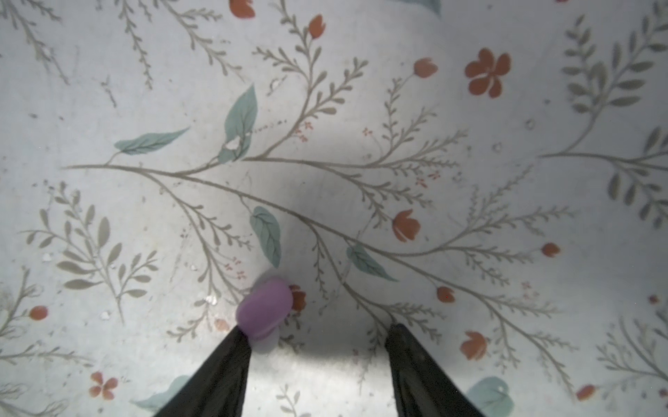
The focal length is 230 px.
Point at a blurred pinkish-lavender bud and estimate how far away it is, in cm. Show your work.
Pixel: (265, 308)
Endpoints: (250, 293), (281, 324)
Size in pixels = sqrt((281 - 250)^2 + (324 - 293)^2) = 44 px
Actual size: about 1.6 cm
Distance from the camera = focal length * actual size / size in pixels = 230 * 1.6 / 44 = 8.4 cm
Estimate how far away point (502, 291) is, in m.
0.093
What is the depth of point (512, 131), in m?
0.087
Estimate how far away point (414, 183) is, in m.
0.089
